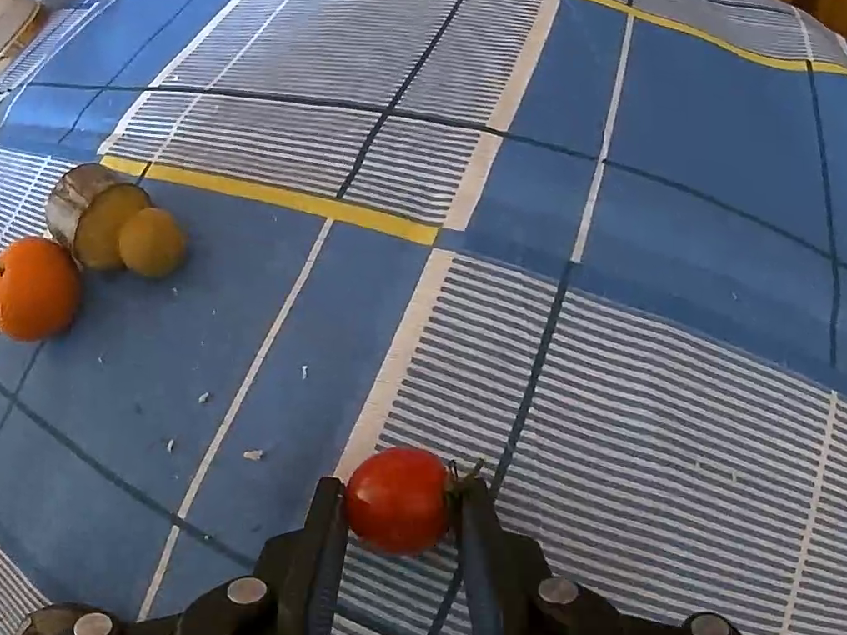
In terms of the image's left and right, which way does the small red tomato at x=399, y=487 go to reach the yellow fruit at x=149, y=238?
left

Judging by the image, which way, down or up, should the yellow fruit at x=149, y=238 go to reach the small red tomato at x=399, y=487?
down

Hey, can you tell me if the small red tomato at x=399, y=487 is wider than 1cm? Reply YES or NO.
YES

